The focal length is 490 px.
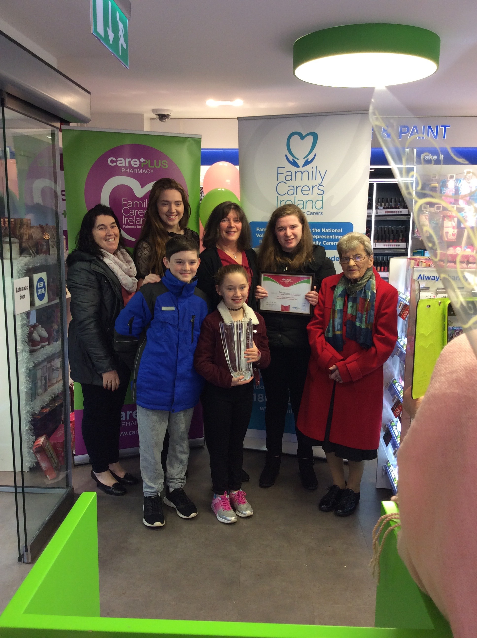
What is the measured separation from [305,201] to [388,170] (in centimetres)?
533

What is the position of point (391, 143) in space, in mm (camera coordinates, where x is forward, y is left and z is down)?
(686, -212, -244)

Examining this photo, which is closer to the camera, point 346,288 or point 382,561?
point 382,561

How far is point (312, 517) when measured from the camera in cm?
304

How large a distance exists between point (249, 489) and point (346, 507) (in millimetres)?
667

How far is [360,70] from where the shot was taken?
3.04m

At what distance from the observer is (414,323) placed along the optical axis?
7.34 ft

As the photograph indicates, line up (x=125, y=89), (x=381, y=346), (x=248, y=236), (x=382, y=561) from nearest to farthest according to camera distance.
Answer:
(x=382, y=561) < (x=381, y=346) < (x=248, y=236) < (x=125, y=89)

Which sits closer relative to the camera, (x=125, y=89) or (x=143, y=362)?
(x=143, y=362)

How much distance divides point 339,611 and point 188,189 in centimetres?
280

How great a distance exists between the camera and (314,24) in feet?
8.43

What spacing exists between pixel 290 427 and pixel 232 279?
1568mm

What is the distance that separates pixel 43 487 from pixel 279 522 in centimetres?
141

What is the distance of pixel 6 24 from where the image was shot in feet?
8.46

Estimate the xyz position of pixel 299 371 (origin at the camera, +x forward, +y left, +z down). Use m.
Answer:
(3.28, -0.41, 0.35)

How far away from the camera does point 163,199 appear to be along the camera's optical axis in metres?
3.25

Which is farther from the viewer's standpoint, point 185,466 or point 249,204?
point 249,204

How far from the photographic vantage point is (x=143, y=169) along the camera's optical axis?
348cm

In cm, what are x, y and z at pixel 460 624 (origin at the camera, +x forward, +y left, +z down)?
(64, -29, 40)

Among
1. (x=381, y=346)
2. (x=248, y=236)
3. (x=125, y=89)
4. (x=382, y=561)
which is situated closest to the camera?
(x=382, y=561)

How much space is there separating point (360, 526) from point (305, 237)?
1822mm

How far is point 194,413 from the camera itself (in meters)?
3.94

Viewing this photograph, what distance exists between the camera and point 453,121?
18.4ft
